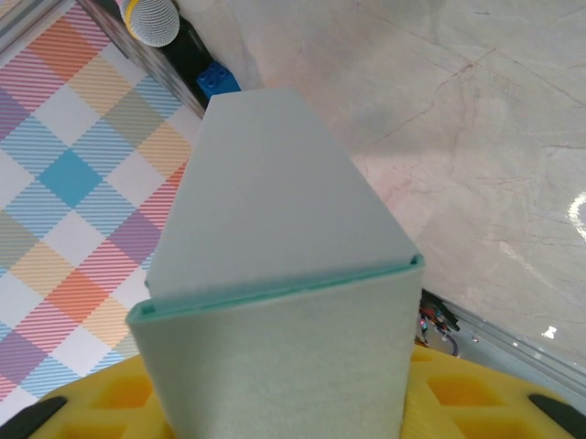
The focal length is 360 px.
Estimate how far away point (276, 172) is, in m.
0.080
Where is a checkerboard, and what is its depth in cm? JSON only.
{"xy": [96, 137], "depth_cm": 72.0}
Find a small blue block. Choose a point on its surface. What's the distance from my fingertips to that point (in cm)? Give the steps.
Where the fingertips would meet: at (294, 356), depth: about 9.3 cm
Small blue block: at (216, 81), depth: about 39.4 cm
Ahead = object depth - fingertip depth = 39.4 - 9.3 = 30.1 cm
Right of the fingertips: about -8.1 cm
Down from the fingertips: about -18.8 cm
Distance = sqrt(ahead^2 + right^2 + down^2) = sqrt(30.1^2 + (-8.1)^2 + (-18.8)^2) = 36.4 cm
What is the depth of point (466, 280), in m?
0.340
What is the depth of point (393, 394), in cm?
6.0
